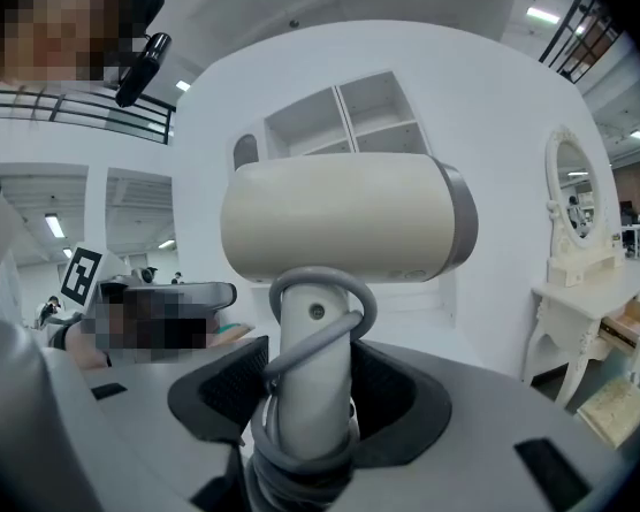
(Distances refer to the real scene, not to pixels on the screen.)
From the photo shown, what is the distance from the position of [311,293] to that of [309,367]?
3.5 cm

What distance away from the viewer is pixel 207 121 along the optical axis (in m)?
1.26

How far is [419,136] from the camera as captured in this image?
573 millimetres

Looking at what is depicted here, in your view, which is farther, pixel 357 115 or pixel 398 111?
pixel 357 115

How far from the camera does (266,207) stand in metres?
0.08

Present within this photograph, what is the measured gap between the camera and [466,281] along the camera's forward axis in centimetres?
55.0

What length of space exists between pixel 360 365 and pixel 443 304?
34.72 inches

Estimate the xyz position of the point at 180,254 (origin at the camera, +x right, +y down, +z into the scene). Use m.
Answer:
(-1.543, -0.014, 1.590)

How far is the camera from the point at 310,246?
0.255 ft

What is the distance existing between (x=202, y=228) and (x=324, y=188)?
5.657 feet

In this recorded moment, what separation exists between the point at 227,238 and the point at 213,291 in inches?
3.86

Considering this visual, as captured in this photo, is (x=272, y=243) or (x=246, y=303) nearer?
(x=272, y=243)

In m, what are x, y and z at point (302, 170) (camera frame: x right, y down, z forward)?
(-0.008, -0.042, 0.079)

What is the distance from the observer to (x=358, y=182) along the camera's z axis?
2.95 inches

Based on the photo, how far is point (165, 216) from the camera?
2730 millimetres

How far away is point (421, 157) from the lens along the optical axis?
80mm

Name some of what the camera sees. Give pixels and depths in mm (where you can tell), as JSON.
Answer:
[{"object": "white vanity", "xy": [580, 253]}, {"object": "barrel", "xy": [344, 232], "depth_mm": 75}]
